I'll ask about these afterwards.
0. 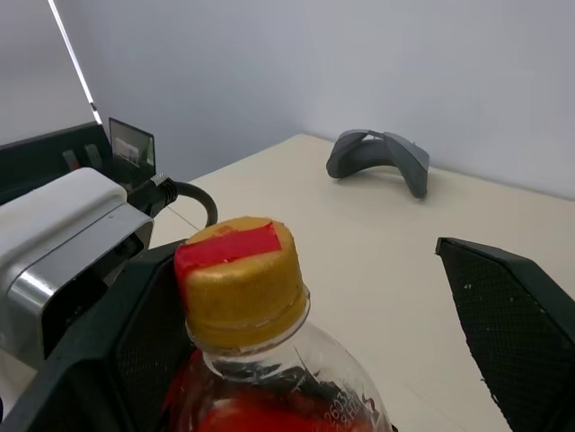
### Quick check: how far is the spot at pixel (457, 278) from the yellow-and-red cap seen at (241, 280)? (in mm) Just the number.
58

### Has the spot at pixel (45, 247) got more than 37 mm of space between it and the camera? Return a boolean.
true

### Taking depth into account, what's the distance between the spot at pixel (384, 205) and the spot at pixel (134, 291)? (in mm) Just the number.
489

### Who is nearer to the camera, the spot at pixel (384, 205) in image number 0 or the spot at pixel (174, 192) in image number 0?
spot at pixel (174, 192) in image number 0

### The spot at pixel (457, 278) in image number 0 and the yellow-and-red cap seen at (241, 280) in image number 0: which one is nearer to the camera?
yellow-and-red cap seen at (241, 280) in image number 0

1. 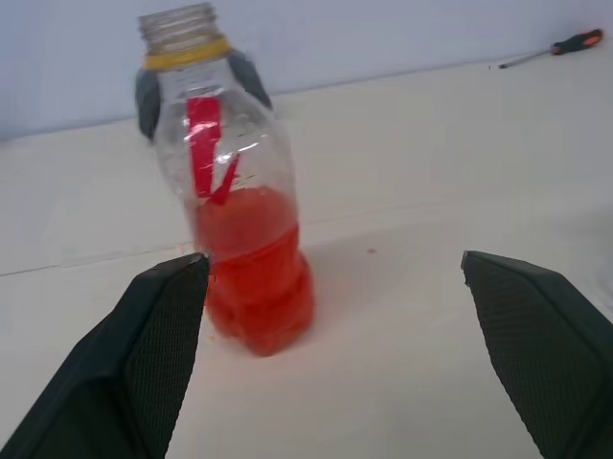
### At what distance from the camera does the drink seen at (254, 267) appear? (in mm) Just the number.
163

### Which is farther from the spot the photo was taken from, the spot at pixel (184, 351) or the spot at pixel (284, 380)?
spot at pixel (284, 380)

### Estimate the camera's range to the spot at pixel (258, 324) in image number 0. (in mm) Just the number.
74

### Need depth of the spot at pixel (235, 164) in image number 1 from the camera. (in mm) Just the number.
140

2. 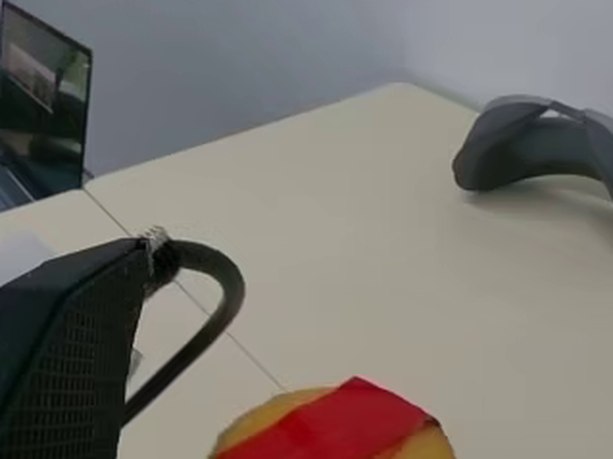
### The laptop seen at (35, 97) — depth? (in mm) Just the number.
867

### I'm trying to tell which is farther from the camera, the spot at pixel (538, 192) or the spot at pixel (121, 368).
spot at pixel (538, 192)

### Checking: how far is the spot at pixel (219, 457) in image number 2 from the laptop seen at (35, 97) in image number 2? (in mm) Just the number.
848

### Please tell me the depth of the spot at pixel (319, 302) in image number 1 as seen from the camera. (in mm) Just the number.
216

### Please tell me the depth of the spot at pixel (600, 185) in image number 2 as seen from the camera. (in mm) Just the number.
590

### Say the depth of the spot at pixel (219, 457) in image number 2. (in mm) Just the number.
93

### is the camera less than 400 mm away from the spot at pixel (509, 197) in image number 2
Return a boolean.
false

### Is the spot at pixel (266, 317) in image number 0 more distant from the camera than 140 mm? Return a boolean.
false

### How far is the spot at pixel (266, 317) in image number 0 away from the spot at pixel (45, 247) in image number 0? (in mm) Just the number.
58

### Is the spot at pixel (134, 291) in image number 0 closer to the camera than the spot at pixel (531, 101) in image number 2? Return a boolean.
true

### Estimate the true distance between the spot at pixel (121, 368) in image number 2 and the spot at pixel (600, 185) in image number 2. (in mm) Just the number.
562

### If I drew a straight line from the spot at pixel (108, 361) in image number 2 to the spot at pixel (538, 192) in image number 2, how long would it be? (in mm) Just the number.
546

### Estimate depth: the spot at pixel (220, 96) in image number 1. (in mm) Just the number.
138

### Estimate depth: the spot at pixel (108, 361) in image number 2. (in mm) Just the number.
87

